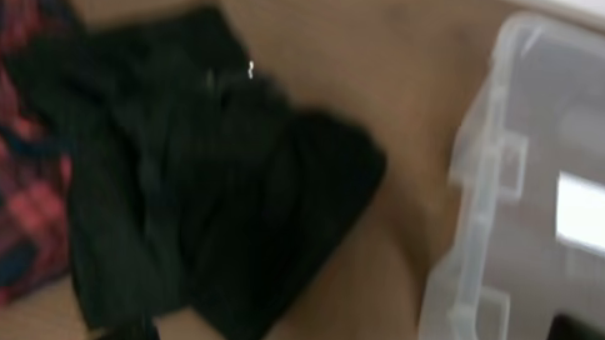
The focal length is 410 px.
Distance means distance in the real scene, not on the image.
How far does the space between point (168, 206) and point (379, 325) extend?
0.630 feet

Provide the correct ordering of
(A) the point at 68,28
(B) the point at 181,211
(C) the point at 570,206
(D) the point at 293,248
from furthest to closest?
(A) the point at 68,28 > (C) the point at 570,206 > (D) the point at 293,248 > (B) the point at 181,211

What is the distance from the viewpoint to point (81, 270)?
0.957 feet

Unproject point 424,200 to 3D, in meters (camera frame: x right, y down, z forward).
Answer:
(0.118, 0.030, 0.382)

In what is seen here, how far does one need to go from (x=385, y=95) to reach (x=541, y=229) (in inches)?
8.18

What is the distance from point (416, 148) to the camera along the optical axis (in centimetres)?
40.7

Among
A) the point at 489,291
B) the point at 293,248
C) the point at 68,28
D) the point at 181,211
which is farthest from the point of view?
the point at 68,28

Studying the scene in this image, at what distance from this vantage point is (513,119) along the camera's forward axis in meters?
0.397

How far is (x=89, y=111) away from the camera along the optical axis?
1.046ft

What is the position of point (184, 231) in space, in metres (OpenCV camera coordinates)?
(-0.082, 0.044, 0.292)

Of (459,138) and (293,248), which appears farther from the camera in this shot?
(459,138)

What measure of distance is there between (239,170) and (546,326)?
29.8 cm

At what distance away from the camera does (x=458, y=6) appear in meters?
0.500

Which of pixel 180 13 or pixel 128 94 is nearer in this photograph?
pixel 128 94

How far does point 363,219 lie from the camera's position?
1.213ft

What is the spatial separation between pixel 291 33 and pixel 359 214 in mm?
228

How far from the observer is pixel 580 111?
35.7cm

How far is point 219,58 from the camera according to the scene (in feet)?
1.229

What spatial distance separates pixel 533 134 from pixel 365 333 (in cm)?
26.5

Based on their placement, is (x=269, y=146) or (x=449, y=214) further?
(x=449, y=214)

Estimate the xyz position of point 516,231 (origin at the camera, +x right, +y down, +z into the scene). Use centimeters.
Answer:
(20.5, 5.9, 36.7)

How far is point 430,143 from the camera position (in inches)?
16.18

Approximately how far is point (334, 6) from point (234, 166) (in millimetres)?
269
